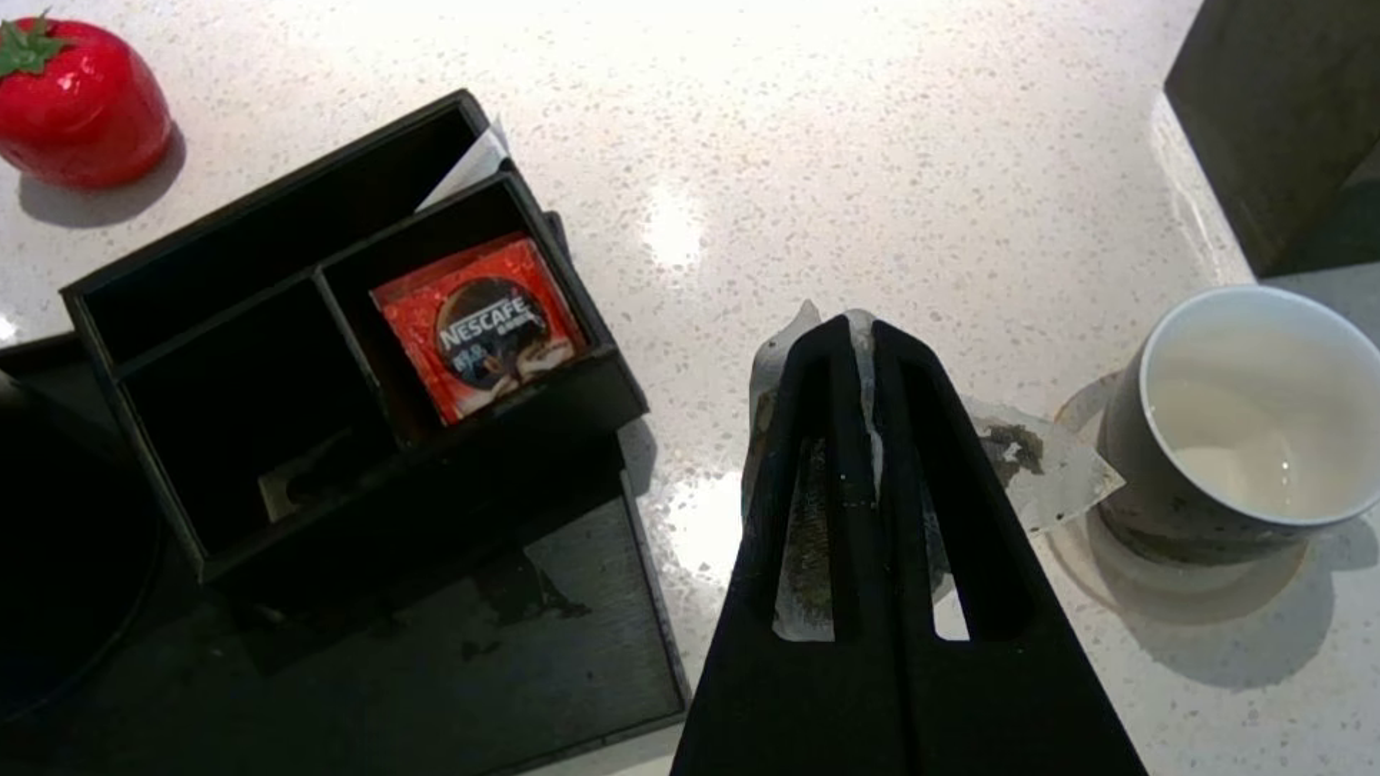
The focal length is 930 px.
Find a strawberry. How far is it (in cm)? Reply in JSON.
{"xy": [63, 103], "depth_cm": 41.2}
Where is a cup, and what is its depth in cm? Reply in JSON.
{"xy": [1259, 426], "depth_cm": 34.7}
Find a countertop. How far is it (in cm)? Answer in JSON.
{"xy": [867, 132], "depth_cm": 48.5}
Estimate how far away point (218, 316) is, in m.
0.336
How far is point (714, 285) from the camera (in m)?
0.445
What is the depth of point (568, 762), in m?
0.356
